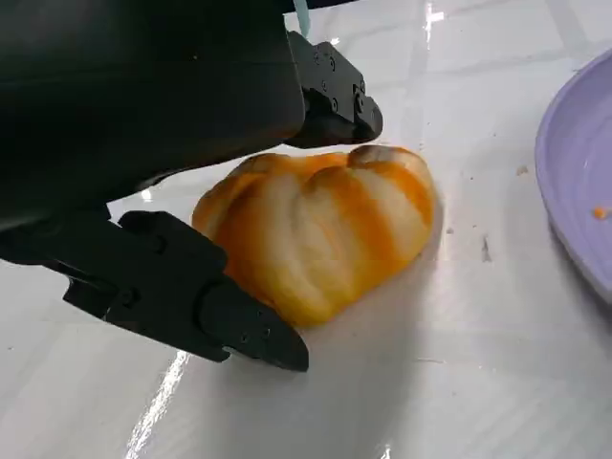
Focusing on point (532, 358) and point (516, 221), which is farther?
point (516, 221)

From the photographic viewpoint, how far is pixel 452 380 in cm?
12.1

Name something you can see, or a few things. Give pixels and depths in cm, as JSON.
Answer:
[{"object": "round orange-and-white striped bread", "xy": [319, 234], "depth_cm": 12.9}]

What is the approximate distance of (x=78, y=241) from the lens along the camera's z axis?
0.240ft

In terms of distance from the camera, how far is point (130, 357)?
0.173 meters

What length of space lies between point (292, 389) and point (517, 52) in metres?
0.236

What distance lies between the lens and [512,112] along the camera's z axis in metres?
0.197

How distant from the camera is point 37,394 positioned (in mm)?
176

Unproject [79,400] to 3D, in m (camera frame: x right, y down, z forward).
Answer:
(-0.103, 0.076, 0.166)

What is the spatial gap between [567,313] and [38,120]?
0.147m

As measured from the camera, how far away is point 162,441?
0.140 meters

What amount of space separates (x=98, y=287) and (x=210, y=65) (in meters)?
0.052

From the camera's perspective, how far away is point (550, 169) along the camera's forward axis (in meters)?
0.134

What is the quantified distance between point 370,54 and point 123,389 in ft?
0.918

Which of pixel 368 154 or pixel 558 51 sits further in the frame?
pixel 558 51

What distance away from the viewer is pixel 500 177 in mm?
170

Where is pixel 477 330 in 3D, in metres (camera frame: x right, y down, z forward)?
(0.057, 0.034, 0.129)

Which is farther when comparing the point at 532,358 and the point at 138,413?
the point at 138,413
